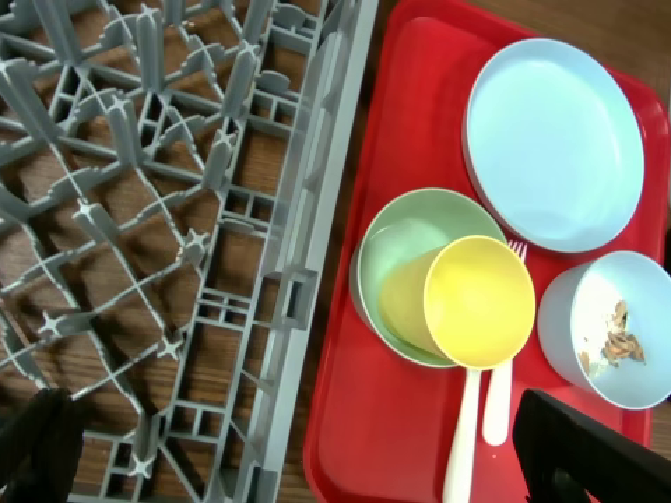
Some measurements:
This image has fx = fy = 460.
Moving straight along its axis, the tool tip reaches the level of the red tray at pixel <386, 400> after 18.0 cm.
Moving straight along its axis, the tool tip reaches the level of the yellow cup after 20.2 cm.
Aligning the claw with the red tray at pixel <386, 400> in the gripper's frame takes 6.5 cm right and 17.1 cm down.
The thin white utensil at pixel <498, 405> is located 30.7 cm from the end effector's fingertips.
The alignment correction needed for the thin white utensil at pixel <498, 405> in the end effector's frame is 15.4 cm right and 18.6 cm down.
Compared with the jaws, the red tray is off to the right.
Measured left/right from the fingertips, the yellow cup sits 11.3 cm right.
